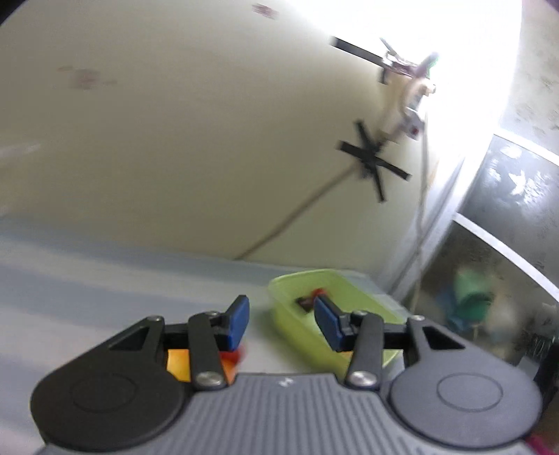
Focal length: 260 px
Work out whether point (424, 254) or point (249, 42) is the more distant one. Comparing point (424, 254) with point (249, 42), the object at greater depth is point (424, 254).
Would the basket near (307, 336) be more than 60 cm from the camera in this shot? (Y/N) N.
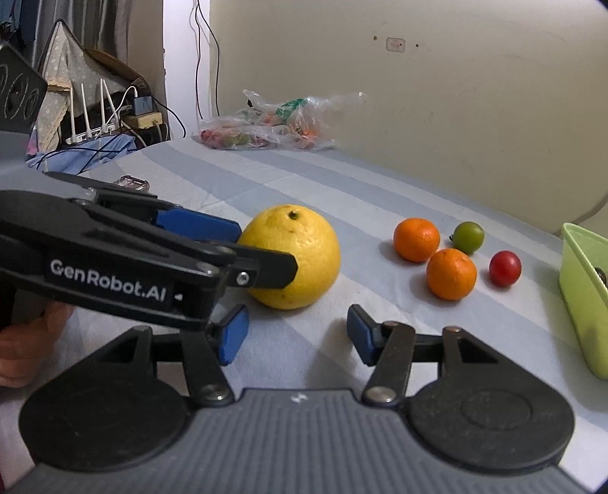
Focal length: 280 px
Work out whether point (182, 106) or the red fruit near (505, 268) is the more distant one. Comparing point (182, 106) with the red fruit near (505, 268), the object at greater depth is point (182, 106).
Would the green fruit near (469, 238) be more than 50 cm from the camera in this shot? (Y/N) N.
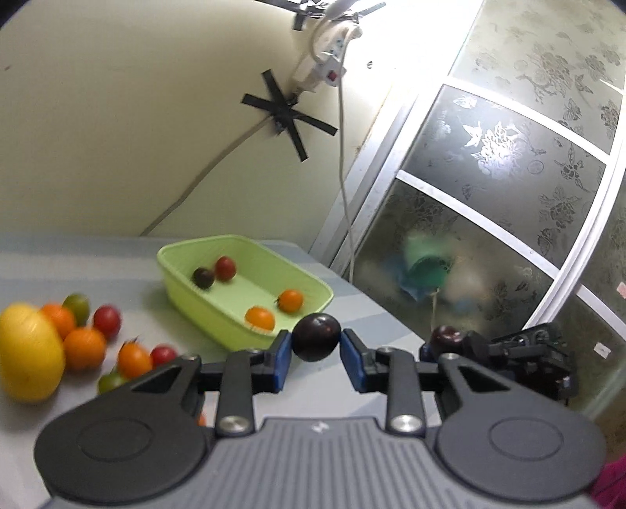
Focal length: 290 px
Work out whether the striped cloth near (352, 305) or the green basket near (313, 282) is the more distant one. Comparing the striped cloth near (352, 305) with the green basket near (313, 282), the object at greater depth is the striped cloth.
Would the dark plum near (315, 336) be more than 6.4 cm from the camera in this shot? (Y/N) Y.
